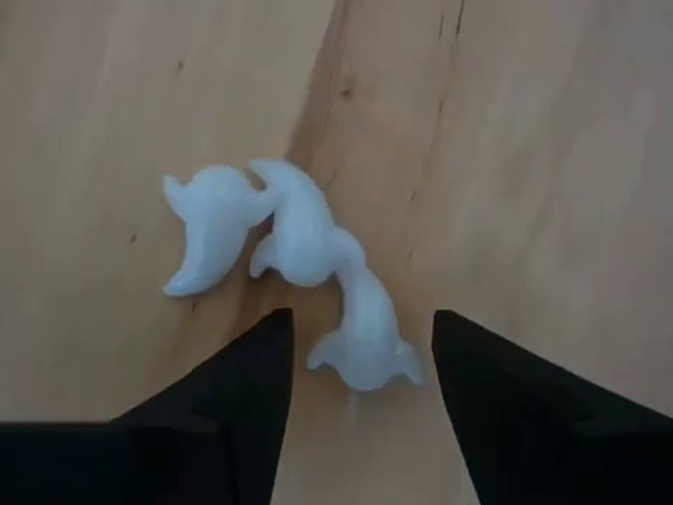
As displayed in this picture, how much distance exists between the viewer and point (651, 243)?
132 mm

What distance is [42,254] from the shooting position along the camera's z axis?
0.326 ft

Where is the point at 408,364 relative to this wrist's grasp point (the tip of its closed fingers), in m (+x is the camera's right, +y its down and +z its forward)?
(0.010, 0.008, 0.007)

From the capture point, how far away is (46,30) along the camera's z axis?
0.325ft

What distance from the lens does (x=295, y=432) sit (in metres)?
0.11

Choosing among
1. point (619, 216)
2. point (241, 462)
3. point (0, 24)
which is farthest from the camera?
point (619, 216)

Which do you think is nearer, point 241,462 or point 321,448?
point 241,462

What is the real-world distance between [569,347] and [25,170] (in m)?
0.14

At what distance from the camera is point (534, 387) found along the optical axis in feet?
0.23

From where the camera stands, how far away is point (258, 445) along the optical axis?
0.07 m

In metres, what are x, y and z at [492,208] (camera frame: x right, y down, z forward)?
(0.042, -0.012, 0.121)

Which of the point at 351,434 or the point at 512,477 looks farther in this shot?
the point at 351,434

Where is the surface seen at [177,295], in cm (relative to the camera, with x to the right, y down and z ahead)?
(-3.7, 1.0, 10.4)

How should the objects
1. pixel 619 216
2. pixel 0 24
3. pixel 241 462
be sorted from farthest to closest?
pixel 619 216
pixel 0 24
pixel 241 462

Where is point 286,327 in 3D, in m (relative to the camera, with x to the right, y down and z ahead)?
(-0.011, 0.016, 0.096)

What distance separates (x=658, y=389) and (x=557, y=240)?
0.182 feet

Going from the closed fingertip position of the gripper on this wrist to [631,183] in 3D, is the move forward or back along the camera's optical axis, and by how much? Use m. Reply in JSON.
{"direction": "forward", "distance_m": 0.020}

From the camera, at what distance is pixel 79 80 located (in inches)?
3.96

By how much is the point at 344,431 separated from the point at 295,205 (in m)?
0.06

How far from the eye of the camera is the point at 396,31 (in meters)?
0.12

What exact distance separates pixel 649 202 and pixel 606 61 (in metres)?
0.04

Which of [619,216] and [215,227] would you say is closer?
[215,227]

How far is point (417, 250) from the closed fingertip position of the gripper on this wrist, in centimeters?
2.5

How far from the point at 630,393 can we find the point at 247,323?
4.38 inches

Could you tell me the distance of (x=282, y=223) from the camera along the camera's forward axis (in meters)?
0.10

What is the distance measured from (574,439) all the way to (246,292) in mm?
74

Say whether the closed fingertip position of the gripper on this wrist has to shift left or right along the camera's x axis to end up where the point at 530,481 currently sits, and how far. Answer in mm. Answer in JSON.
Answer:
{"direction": "right", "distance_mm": 20}
